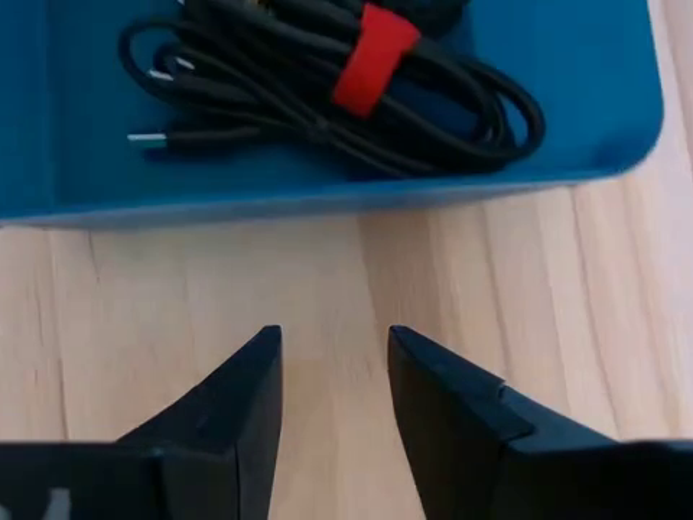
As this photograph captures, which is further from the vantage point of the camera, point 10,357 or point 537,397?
point 537,397

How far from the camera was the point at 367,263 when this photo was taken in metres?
0.180

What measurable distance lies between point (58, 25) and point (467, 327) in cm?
19.2

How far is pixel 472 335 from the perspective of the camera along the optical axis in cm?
18.7

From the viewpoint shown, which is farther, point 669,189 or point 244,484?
point 669,189

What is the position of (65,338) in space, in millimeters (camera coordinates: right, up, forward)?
(-100, -28, 155)

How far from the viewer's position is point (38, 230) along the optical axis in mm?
156

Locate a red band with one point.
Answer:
(371,61)

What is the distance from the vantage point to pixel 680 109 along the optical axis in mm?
214

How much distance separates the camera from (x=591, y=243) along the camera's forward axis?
20.0cm

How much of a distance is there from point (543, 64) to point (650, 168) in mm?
87

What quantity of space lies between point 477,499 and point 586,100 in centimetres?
12.1

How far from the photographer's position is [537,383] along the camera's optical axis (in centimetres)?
19.1

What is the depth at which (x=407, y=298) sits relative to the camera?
7.19 inches

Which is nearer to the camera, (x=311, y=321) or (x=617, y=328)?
(x=311, y=321)

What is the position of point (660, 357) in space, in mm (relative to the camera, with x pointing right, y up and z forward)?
(127, -40, 203)

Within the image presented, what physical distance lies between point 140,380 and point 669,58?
0.253 m

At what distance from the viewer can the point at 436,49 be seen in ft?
0.495
